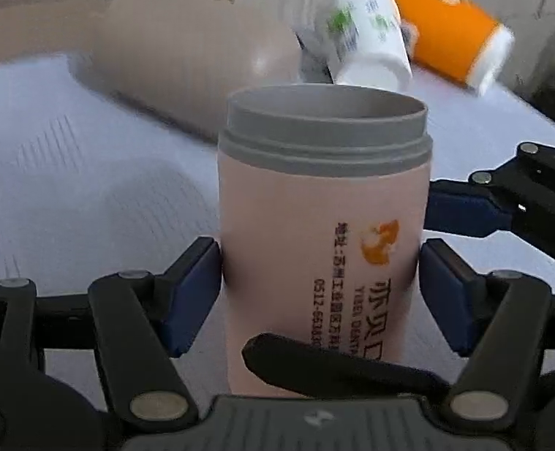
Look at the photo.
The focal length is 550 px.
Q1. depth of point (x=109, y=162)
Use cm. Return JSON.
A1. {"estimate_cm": 28.8}

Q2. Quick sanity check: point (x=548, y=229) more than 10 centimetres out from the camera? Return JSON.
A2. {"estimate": true}

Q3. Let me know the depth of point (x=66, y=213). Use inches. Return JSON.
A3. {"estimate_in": 10.1}

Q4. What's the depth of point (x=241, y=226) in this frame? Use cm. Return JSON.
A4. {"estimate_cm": 13.6}

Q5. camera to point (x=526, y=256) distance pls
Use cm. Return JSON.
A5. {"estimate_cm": 29.7}

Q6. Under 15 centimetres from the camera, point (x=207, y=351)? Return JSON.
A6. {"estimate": false}

